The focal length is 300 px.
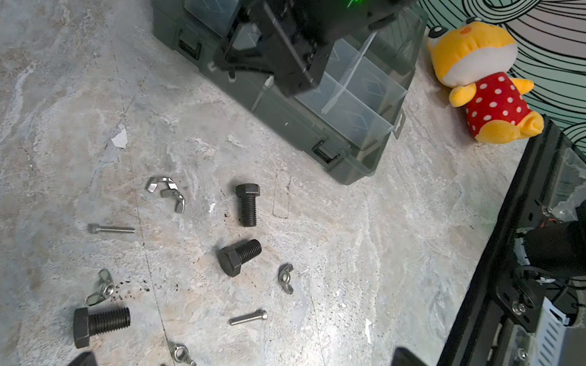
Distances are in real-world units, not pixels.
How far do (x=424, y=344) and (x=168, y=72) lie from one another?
16.00 inches

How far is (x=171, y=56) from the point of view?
13.54 inches

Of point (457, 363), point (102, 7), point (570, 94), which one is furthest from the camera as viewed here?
point (570, 94)

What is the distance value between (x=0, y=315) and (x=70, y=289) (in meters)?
0.049

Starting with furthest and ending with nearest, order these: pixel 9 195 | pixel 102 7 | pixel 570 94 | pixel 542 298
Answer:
pixel 570 94
pixel 542 298
pixel 102 7
pixel 9 195

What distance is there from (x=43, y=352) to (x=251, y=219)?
0.199 meters

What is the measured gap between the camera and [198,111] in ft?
1.098

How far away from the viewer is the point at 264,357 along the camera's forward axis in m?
0.278

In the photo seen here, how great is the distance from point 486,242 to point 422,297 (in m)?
0.148

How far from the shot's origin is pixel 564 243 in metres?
0.424

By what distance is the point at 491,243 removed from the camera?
1.558 feet

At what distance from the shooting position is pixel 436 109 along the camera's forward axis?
0.524 meters

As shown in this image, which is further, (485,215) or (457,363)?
(485,215)

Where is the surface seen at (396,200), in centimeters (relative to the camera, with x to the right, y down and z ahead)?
(12.8, 2.2, 41.9)

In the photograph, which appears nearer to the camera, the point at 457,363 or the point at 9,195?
the point at 9,195

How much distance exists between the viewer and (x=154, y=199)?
281mm

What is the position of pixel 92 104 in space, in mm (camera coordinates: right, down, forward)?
(-205, -75, 283)

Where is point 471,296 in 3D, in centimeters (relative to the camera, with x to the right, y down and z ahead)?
(21.9, 13.3, 42.2)

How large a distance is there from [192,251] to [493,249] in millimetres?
410

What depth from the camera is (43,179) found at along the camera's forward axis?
9.49 inches

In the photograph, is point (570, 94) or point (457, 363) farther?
point (570, 94)

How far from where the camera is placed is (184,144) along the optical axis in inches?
12.35

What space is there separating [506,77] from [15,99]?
626mm
